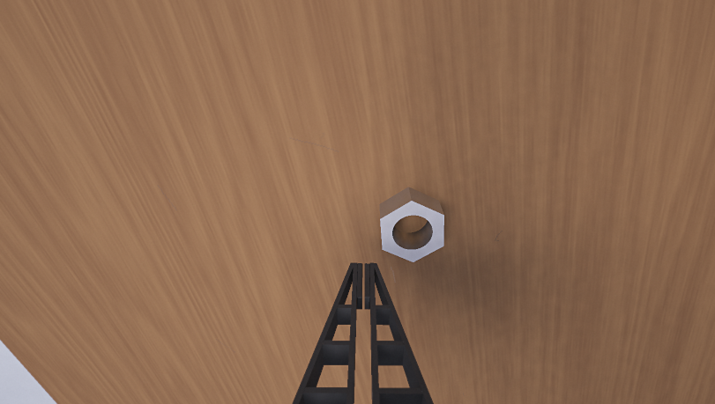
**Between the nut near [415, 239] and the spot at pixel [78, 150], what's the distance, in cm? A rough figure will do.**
18 cm

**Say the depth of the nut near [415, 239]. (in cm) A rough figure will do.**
20 cm

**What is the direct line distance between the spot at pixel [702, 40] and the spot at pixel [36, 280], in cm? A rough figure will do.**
38 cm

